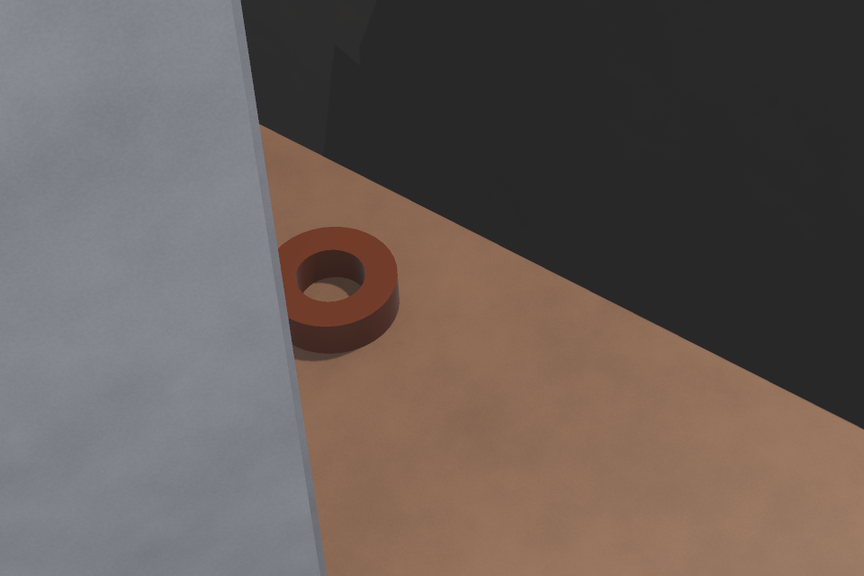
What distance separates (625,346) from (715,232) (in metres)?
0.492

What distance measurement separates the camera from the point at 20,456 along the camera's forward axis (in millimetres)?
459

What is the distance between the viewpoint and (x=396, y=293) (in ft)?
2.678

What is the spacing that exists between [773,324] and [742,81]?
0.219 meters

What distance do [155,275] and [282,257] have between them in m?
0.393

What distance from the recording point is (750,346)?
1.339 meters

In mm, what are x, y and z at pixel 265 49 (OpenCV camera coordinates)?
(-139, -198, 1483)

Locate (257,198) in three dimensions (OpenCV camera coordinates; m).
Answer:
(-0.042, -0.021, 0.427)

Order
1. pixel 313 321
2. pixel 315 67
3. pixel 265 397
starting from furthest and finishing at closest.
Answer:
pixel 315 67 → pixel 313 321 → pixel 265 397

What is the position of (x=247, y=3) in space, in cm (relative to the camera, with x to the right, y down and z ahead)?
(-15.0, -23.2, 145.5)

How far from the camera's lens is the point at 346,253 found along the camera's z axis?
82.7cm

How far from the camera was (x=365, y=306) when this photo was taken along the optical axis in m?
0.803

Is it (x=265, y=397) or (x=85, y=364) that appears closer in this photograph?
(x=85, y=364)

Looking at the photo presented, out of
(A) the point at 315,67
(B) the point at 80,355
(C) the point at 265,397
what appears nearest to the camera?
(B) the point at 80,355

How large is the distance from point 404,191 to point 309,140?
0.102 metres

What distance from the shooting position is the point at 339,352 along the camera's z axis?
810 millimetres

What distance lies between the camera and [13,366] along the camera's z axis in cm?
43.5

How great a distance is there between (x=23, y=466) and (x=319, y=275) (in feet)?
1.258

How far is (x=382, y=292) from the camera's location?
0.808 m

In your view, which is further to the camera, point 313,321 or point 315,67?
point 315,67

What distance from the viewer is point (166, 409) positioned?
0.468 m

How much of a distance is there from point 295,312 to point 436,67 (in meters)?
0.586
